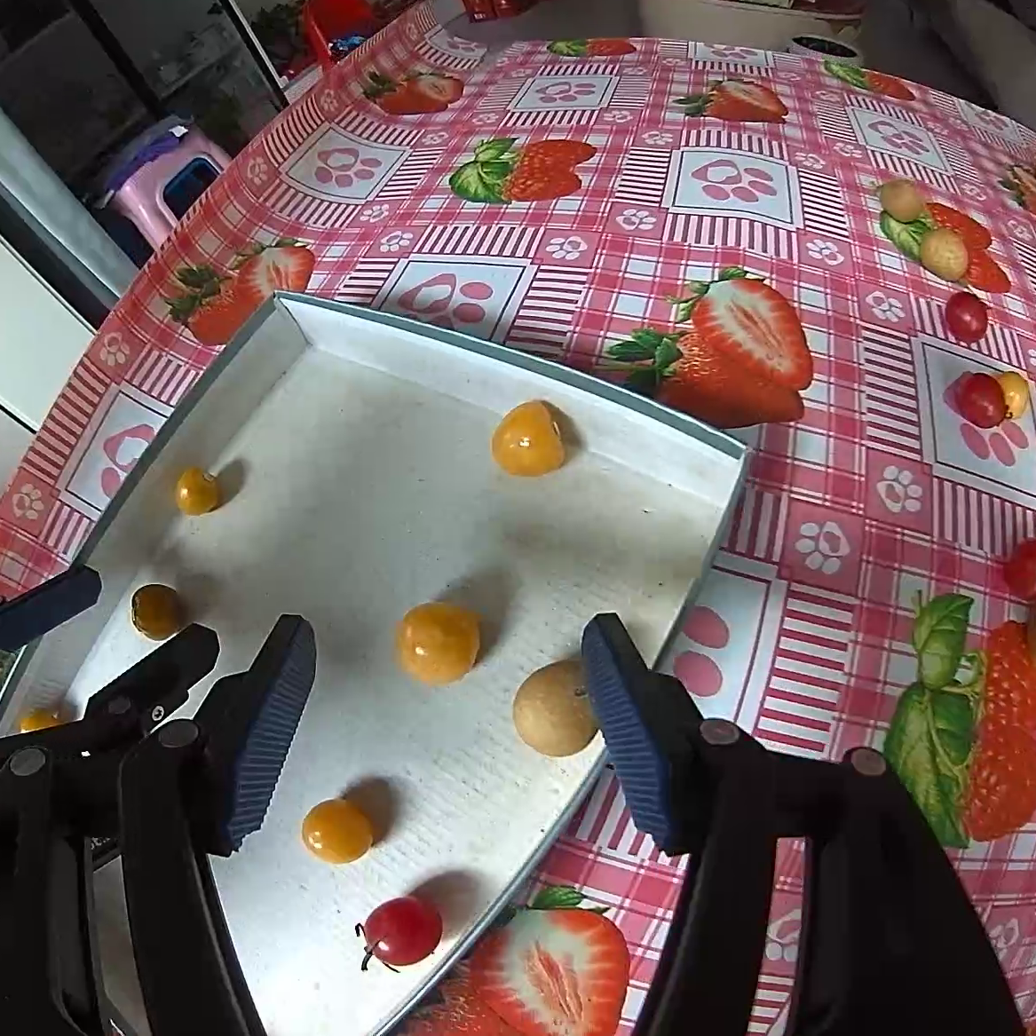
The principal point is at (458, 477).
Query: Determine the 3D coordinates of the glossy oilcloth in the camera frame, defined as x forward, y right, z up, and express them in metres.
Result: [0.228, 0.169, 0.172]
